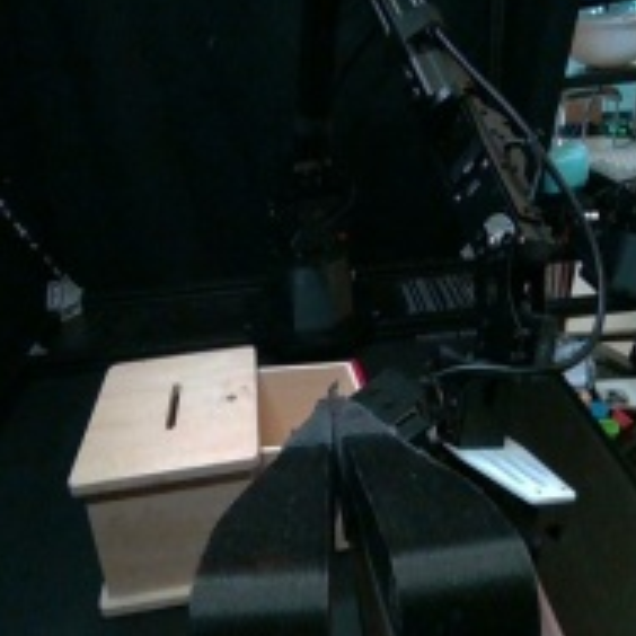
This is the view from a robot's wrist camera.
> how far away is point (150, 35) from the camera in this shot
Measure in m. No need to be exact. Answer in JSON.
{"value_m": 0.89}
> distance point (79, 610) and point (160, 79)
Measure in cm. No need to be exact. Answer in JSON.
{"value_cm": 67}
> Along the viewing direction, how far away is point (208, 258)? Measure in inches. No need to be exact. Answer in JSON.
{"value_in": 40}
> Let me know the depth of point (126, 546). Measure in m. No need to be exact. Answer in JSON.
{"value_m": 0.45}
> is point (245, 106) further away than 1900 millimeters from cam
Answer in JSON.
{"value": false}
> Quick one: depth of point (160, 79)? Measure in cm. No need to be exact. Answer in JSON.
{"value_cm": 91}
